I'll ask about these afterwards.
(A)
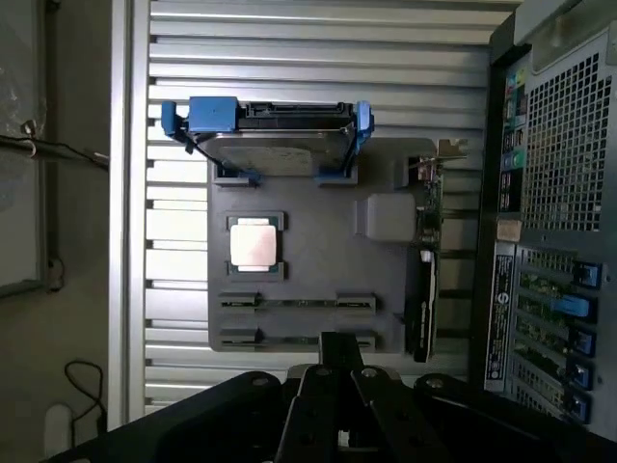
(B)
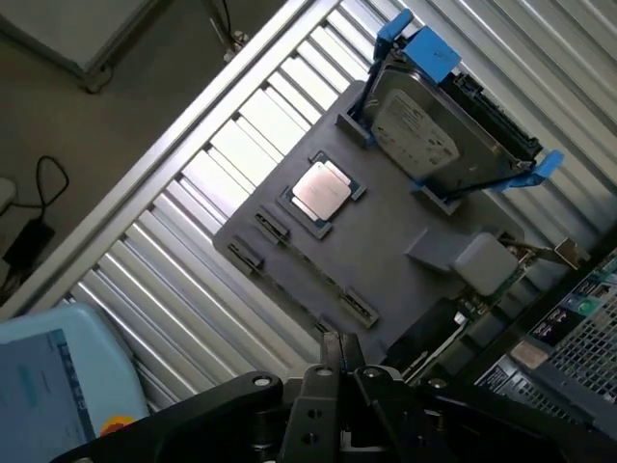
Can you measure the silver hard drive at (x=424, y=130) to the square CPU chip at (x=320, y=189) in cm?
Approx. 11.6 centimeters.
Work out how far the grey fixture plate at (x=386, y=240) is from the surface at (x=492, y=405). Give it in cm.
Approx. 26.5 centimeters.
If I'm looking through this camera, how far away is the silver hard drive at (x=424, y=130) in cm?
Approx. 24.5 centimeters.
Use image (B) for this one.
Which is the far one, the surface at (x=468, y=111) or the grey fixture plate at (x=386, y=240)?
The grey fixture plate at (x=386, y=240).
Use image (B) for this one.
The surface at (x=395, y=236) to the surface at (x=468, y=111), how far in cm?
Approx. 16.5 centimeters.
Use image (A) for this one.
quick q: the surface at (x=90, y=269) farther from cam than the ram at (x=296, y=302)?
Yes.
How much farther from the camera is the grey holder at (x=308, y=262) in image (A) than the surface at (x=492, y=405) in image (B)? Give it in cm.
27.2 centimeters.
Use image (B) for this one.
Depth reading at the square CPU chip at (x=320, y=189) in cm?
Approx. 33.8 centimeters.
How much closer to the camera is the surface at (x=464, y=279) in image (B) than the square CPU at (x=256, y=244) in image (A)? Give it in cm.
13.2 centimeters.
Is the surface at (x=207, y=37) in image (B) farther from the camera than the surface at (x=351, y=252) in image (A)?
Yes.
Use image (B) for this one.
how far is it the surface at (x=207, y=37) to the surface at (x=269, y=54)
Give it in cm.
Approx. 98.3 centimeters.
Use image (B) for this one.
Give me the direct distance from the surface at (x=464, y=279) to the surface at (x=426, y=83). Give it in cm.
Approx. 11.1 centimeters.
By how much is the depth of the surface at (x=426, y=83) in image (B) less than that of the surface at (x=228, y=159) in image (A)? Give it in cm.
7.5 centimeters.
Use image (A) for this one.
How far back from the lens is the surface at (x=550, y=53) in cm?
Approx. 28.2 centimeters.
